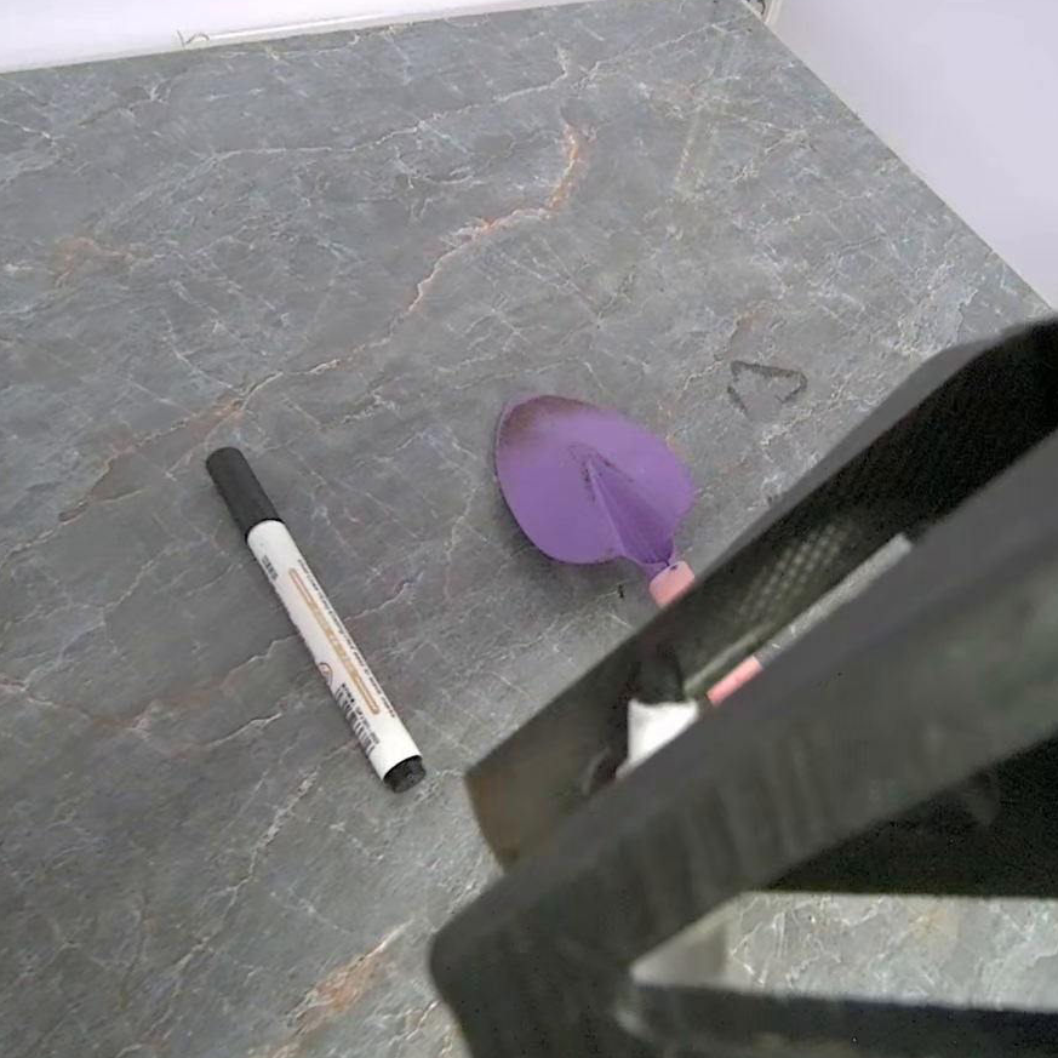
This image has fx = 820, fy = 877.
Q1. Check whether the purple scoop at x=592, y=478 measures more than 51 mm from side to side.
A1. yes

Q2. From the camera's point of view, is the pen at x=349, y=679 or the purple scoop at x=592, y=478 farther away?
A2. the purple scoop

Q3. Estimate how far from the lens the short black cylindrical cap at x=228, y=467 is.
A3. 298 mm

